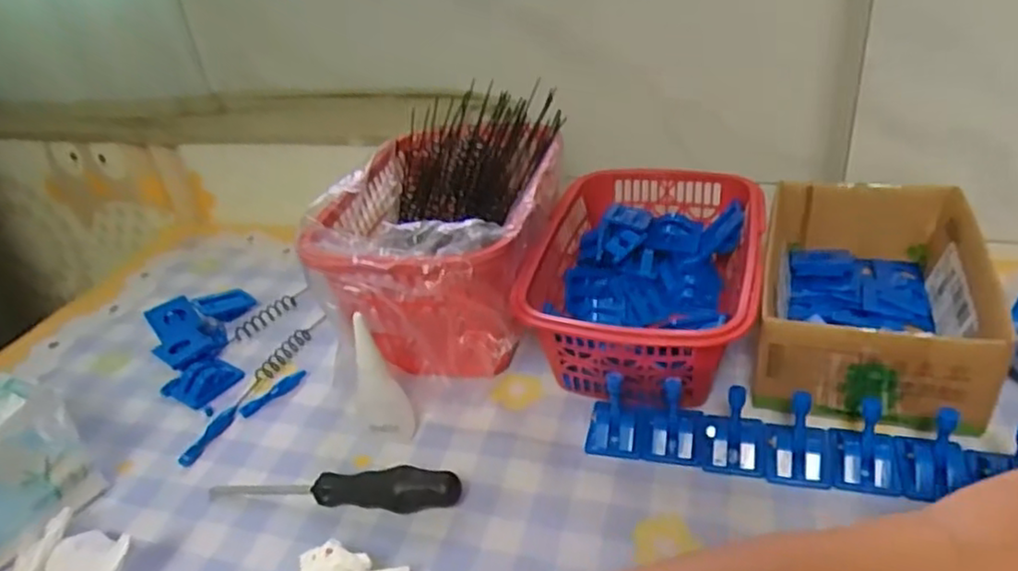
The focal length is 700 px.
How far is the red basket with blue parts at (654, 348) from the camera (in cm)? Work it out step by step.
Opposite edges: (514, 287), (761, 287)
Actual size parallel to the image plane ≈ 17.9 cm
Size in the image = 761 - 514 = 247 px
Distance = focal length × actual size / size in the image = 700 × 17.9 / 247 = 50.7 cm
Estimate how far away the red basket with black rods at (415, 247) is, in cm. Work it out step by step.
Opposite edges: (471, 86), (471, 376)
Actual size parallel to the image plane ≈ 22.8 cm
Size in the image = 376 - 86 = 290 px
Distance = focal length × actual size / size in the image = 700 × 22.8 / 290 = 55.0 cm
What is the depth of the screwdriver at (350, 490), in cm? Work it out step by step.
Opposite edges: (209, 490), (462, 490)
Actual size parallel to the image plane ≈ 15.1 cm
Size in the image = 462 - 209 = 253 px
Distance = focal length × actual size / size in the image = 700 × 15.1 / 253 = 41.8 cm
